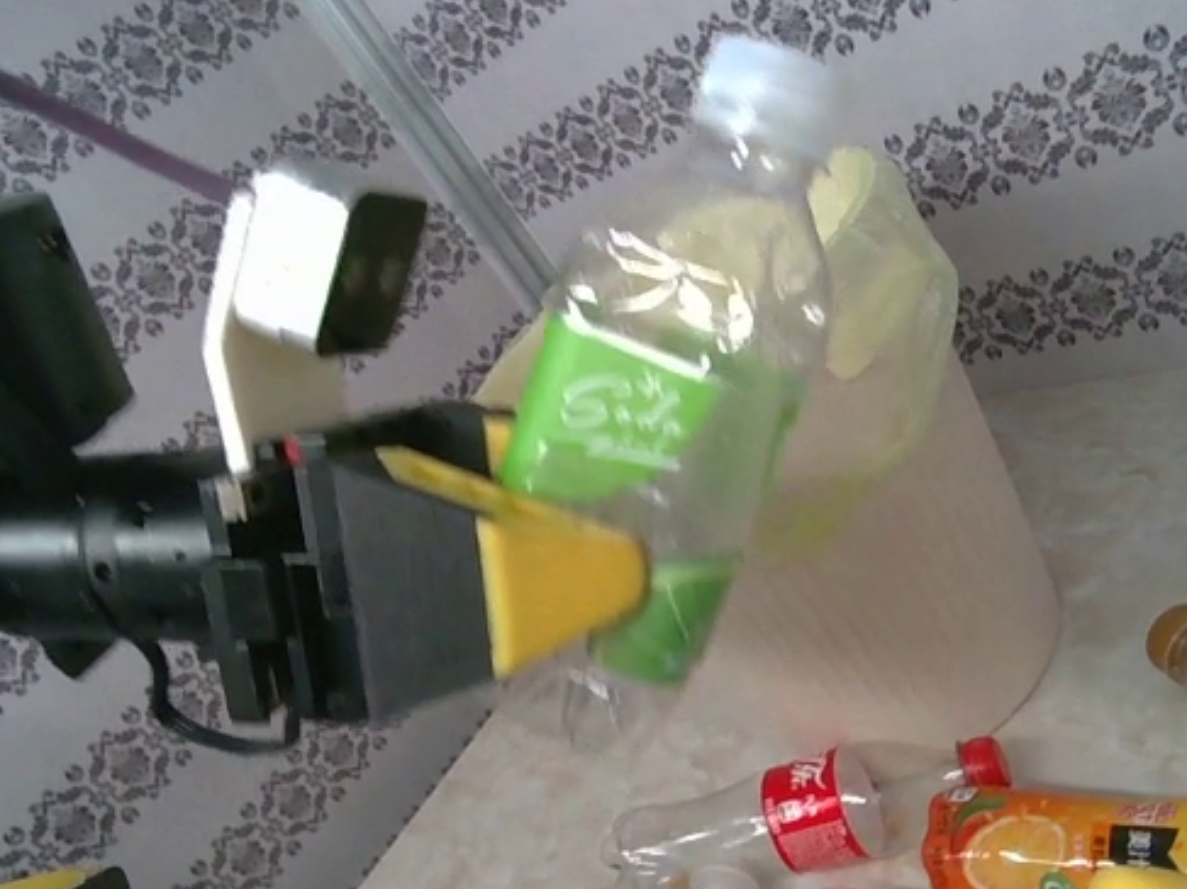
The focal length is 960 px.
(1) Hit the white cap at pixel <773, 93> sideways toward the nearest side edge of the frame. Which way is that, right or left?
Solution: right
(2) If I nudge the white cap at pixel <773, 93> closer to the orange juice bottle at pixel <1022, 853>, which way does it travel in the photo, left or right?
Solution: right
